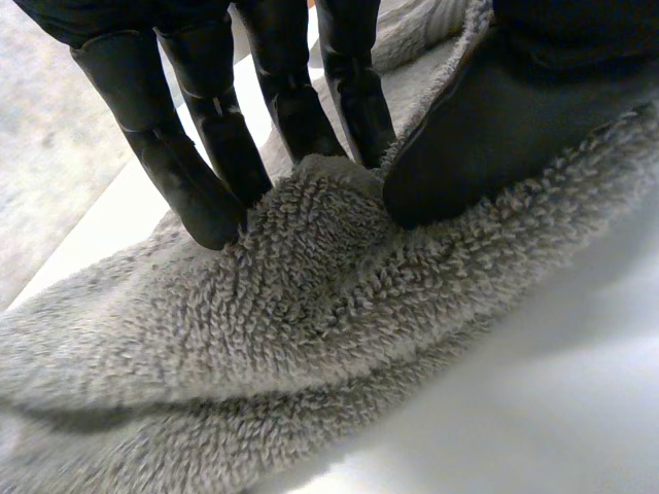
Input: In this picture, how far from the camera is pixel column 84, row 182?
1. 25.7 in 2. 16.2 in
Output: 1. 25.7 in
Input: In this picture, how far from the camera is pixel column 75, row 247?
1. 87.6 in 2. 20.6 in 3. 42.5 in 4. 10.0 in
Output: 2. 20.6 in
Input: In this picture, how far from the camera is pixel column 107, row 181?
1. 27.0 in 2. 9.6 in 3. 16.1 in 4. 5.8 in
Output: 1. 27.0 in
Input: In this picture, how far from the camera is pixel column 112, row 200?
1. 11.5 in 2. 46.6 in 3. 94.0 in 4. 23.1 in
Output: 4. 23.1 in
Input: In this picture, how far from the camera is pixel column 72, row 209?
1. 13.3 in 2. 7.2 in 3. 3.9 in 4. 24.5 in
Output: 4. 24.5 in
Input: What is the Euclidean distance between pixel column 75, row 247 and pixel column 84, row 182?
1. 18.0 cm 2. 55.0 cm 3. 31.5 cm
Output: 1. 18.0 cm
